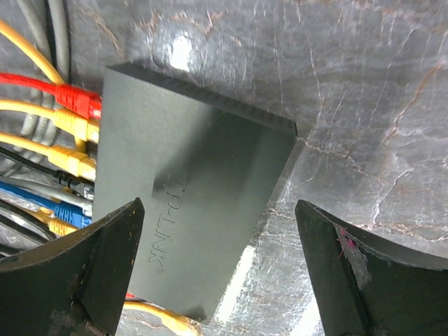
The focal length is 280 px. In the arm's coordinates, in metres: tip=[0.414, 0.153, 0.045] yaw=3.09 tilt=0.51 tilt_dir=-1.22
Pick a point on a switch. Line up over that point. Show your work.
Switch: at (190, 190)
Spot straight below the gripper: (220, 203)
Gap right in the image ≈ -0.017 m
Gap up in the image ≈ 0.007 m
Image right, in the arm's axes = (cos(yaw), sin(yaw)) = (cos(3.09), sin(3.09)) = (-0.999, 0.052)
Image up, in the arm's axes = (-sin(yaw), cos(yaw)) = (-0.052, -0.999)
Move = gap right × image right + gap up × image up = -0.017 × (-0.999, 0.052) + 0.007 × (-0.052, -0.999) = (0.017, -0.008) m
Target = tip + move = (0.414, 0.153) + (0.017, -0.008) = (0.431, 0.145) m
Distance to move = √(0.017² + (-0.008)²) = 0.019 m
Lined up to begin with (within 0.02 m)? 0.019 < 0.02, so yes
